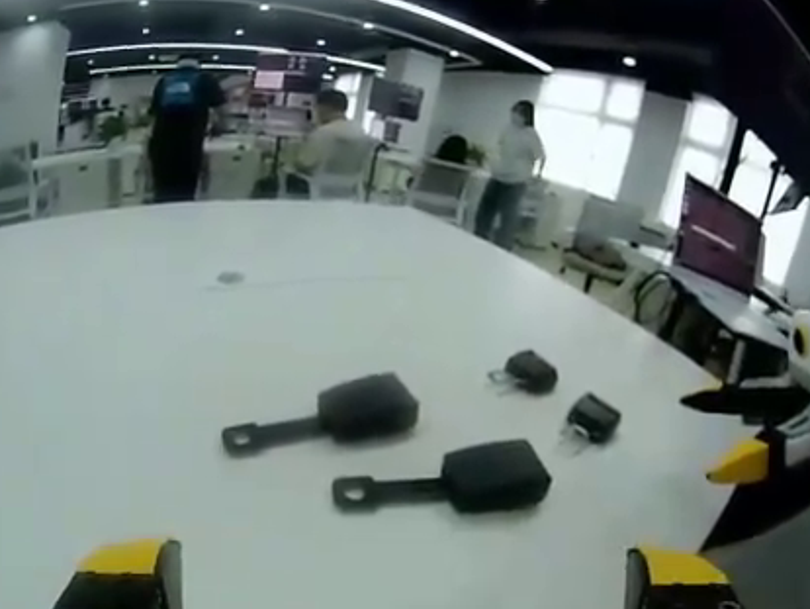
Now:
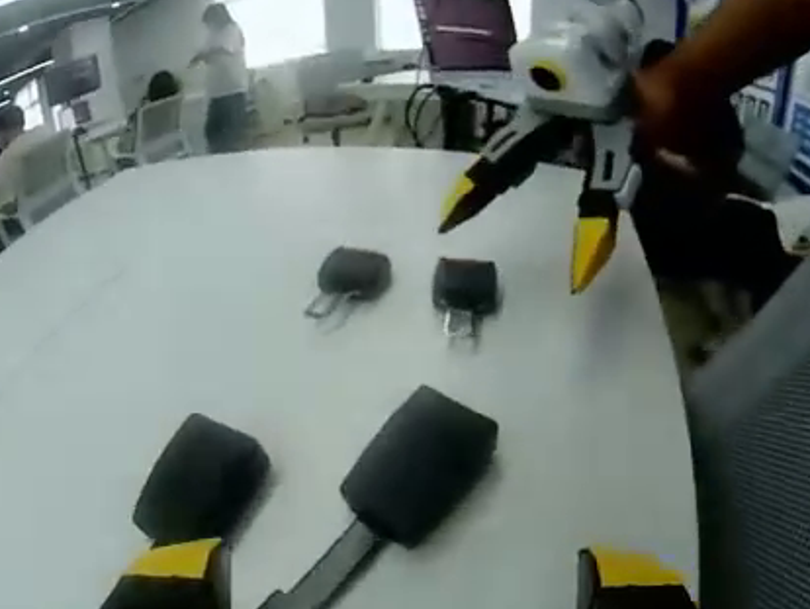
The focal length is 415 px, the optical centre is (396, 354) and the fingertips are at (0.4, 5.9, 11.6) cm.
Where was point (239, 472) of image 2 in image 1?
[397, 412]
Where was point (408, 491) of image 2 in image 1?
[478, 484]
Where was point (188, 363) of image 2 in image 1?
[396, 352]
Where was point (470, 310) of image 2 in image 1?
[588, 432]
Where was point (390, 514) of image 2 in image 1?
[461, 486]
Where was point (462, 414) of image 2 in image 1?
[537, 467]
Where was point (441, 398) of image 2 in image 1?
[531, 452]
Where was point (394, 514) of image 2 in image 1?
[462, 488]
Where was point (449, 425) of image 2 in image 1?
[525, 467]
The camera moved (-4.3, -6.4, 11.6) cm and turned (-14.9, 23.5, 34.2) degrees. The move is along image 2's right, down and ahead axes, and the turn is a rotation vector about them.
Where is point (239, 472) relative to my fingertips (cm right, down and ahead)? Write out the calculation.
Same point in image 1: (397, 412)
Lens distortion: too large to triangulate
Depth: about 19.7 cm
Right of the camera: about -8.1 cm
Down from the camera: about 6.1 cm
From the fingertips = (right, down, depth) - fingertips = (-8.1, 6.1, 19.7) - (0.4, 5.9, 11.6) = (-8.5, 0.2, 8.1) cm
Between the fingers? no
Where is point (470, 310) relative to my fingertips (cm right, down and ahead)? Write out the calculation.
Same point in image 1: (588, 432)
Lens distortion: too large to triangulate
Depth: about 30.8 cm
Right of the camera = (x - centre x) * depth / focal length = (470 - 396) * 30.8 / 415 = 5.5 cm
Down from the camera = (y - centre y) * depth / focal length = (310 - 354) * 30.8 / 415 = -3.3 cm
From the fingertips = (right, down, depth) - fingertips = (5.5, -3.3, 30.8) - (0.4, 5.9, 11.6) = (5.1, -9.2, 19.2) cm
Between the fingers? no
